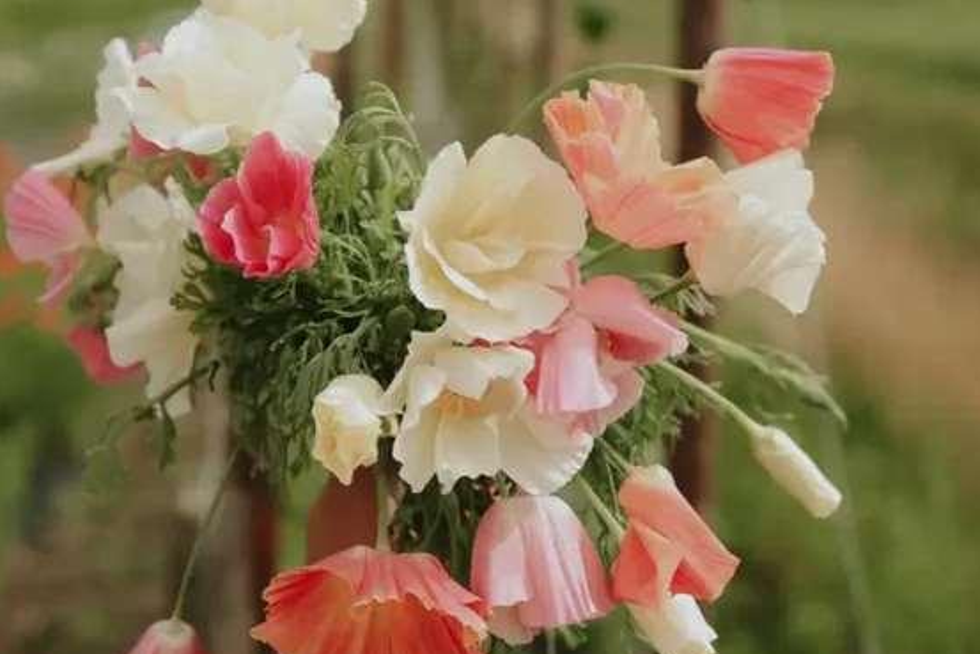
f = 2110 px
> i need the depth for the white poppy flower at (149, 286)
around 69 cm
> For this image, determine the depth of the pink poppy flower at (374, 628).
around 63 cm
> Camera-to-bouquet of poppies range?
around 65 cm
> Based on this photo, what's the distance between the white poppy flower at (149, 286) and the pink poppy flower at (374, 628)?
around 14 cm
